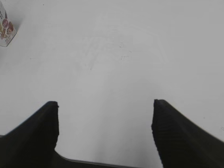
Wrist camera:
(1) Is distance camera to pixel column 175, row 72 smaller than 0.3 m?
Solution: no
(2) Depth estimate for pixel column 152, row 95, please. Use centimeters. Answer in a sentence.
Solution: The distance between the lens and pixel column 152, row 95 is 38.6 cm.
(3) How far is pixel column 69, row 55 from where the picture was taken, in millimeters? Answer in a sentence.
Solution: Measured from the camera, pixel column 69, row 55 is 433 mm away.
